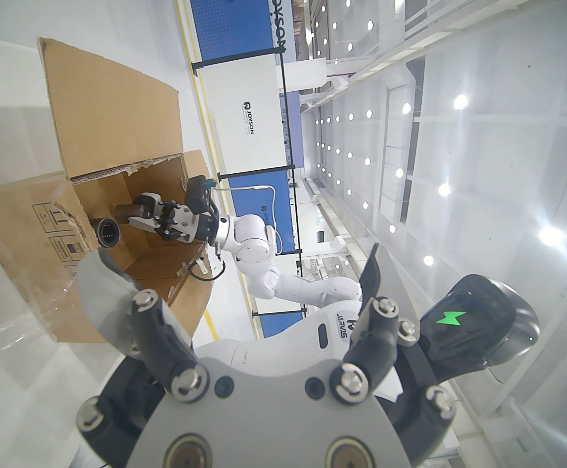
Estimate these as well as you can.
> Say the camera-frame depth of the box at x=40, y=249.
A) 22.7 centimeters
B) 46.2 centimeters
A) 22.7 centimeters
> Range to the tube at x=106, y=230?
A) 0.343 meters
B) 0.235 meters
A) 0.343 meters
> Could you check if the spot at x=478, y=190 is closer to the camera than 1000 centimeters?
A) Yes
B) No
A) Yes
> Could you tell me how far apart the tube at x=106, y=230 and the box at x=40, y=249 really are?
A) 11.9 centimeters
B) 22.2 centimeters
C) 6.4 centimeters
A) 11.9 centimeters
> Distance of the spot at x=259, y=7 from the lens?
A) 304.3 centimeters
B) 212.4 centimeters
B) 212.4 centimeters
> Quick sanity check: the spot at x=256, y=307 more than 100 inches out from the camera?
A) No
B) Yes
B) Yes
